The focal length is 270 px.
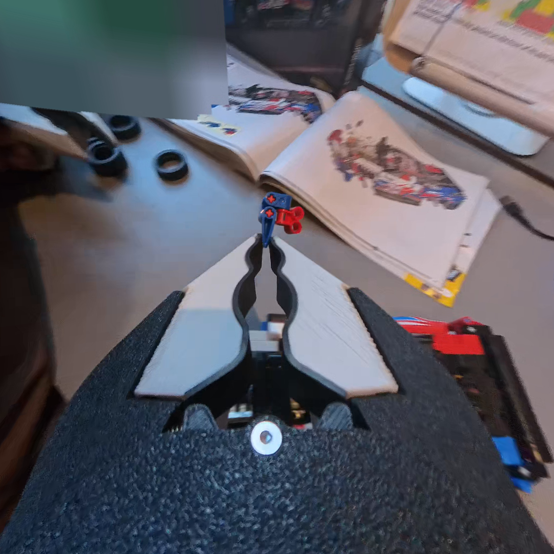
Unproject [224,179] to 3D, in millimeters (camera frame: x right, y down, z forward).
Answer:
(-69, -128, 344)

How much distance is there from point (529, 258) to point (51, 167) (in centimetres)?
60.1

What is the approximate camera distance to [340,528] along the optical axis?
0.141 ft

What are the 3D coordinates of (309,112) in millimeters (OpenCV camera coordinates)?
(46, -233, 371)

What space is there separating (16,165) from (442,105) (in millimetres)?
608

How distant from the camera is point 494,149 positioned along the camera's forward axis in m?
0.41

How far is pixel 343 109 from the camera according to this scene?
0.35 meters

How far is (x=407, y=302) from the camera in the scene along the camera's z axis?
11.54 inches

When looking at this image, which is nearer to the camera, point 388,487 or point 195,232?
point 388,487

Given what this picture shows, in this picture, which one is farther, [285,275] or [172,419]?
[285,275]

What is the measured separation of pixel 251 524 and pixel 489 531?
36 millimetres

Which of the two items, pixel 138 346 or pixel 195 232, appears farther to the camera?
pixel 195 232

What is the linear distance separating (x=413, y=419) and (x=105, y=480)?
0.06 meters

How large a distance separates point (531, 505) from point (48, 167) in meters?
0.58

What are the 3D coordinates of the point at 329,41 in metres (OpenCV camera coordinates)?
(0.071, -0.322, 0.354)

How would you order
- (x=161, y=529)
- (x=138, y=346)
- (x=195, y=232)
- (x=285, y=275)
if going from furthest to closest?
(x=195, y=232) > (x=285, y=275) > (x=138, y=346) > (x=161, y=529)

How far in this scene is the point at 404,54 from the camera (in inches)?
14.40

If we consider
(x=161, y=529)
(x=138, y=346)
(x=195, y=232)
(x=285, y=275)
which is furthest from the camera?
(x=195, y=232)

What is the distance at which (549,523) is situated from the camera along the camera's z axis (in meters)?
0.23

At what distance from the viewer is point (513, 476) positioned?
7.74 inches

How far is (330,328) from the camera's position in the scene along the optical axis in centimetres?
8.2

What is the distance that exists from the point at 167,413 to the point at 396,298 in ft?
0.92

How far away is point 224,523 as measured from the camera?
43mm
